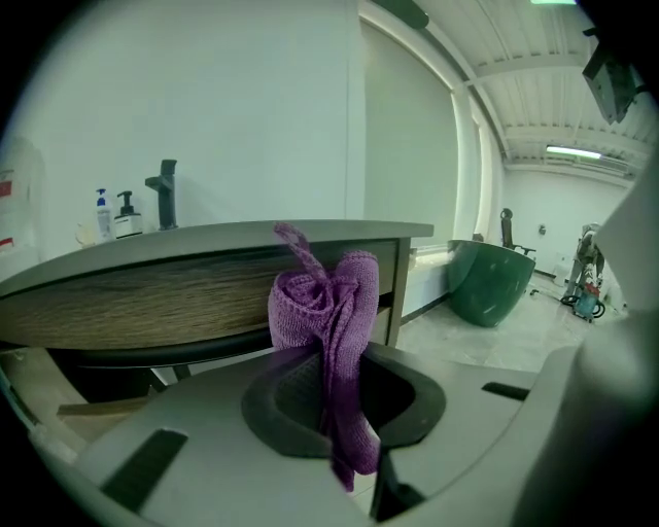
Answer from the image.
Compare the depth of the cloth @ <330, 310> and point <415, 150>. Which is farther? point <415, 150>
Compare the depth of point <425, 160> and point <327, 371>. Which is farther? point <425, 160>
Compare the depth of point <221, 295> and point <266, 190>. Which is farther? point <266, 190>
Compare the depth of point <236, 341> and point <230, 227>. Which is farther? point <236, 341>
